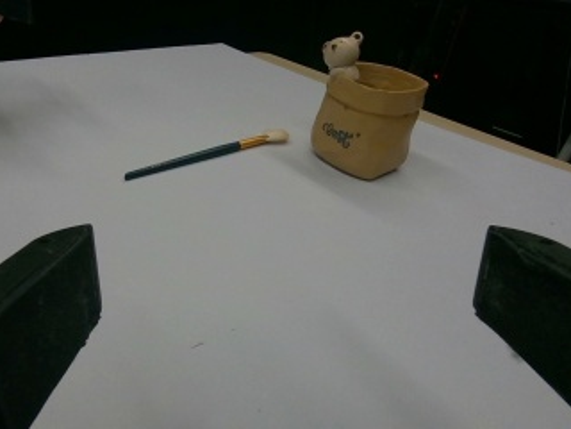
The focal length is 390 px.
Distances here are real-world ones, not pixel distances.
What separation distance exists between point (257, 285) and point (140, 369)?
0.076 metres

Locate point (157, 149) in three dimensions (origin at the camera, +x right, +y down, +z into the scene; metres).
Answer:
(-0.114, -0.058, 0.338)

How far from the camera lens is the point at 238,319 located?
19.7 cm

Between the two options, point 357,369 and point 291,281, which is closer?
point 357,369

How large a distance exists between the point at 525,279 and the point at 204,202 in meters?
0.228

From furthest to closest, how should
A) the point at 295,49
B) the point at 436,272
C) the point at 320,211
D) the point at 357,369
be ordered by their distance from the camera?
the point at 295,49, the point at 320,211, the point at 436,272, the point at 357,369

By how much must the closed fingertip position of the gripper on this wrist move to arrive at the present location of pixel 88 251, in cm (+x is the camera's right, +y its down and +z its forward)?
(-4.2, 0.2, -3.2)

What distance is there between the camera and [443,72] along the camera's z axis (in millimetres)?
1923

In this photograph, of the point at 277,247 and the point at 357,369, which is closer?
the point at 357,369

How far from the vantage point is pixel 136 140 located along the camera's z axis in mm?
348

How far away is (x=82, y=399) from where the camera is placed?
0.498ft

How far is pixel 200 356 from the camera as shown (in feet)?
0.577

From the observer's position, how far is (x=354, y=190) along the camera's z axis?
0.318 m

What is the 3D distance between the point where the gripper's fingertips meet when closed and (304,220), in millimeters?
162

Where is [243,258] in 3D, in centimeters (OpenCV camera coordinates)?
(-2.6, 2.7, 23.5)

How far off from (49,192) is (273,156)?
7.29 inches

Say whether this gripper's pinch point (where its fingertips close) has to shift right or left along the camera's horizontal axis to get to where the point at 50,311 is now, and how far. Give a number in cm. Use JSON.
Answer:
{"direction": "left", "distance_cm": 4.1}

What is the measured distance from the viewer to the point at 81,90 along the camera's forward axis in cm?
43.5

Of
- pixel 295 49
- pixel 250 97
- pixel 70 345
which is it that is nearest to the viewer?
pixel 70 345

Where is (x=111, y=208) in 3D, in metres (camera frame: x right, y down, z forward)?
(-0.121, -0.004, 0.260)

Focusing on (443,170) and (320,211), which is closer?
(320,211)

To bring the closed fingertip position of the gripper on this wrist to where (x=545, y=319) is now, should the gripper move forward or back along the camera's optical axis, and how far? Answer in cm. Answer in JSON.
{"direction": "back", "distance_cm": 4.0}

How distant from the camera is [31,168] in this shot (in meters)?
0.288

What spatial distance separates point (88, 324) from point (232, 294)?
131 millimetres

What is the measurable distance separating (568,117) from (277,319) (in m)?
1.806

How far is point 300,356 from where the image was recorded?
184mm

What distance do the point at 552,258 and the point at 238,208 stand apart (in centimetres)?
22.2
